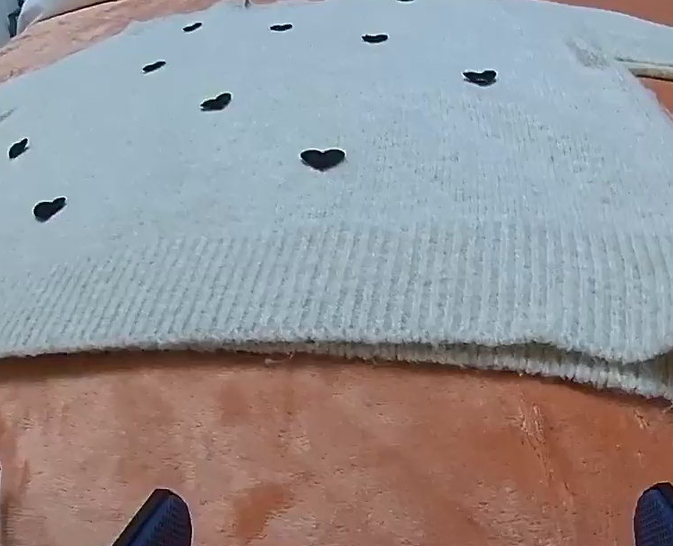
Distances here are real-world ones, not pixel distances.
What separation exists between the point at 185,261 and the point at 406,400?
4.19 inches

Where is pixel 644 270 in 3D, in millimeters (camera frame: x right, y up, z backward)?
(105, 3, -171)

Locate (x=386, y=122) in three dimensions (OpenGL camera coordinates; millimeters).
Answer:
(24, 78, -281)

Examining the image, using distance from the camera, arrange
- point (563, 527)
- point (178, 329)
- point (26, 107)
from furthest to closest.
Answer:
point (26, 107), point (178, 329), point (563, 527)

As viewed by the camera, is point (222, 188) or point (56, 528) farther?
point (222, 188)

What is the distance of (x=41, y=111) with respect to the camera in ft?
1.363

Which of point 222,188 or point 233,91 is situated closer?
point 222,188

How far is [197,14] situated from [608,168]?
1.671 ft

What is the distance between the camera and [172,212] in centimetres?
24.6

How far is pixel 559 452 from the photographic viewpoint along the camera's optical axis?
0.140m

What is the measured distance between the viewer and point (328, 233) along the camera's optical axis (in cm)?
21.3

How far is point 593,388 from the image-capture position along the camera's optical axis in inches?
5.98

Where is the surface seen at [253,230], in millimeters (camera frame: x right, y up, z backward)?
(-34, 18, -222)

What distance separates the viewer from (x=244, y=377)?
17.6 centimetres

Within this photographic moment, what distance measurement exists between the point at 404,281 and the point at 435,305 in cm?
1.6

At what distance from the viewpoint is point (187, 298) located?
0.198 metres

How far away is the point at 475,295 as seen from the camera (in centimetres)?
17.5

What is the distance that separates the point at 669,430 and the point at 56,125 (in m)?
0.426

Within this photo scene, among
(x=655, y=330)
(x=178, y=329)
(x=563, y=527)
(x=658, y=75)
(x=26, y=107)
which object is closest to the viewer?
(x=563, y=527)

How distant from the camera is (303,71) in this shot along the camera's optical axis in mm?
366

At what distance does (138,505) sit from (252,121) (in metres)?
0.223

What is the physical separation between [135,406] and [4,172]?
25.8 cm

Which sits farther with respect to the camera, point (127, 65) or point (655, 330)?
point (127, 65)
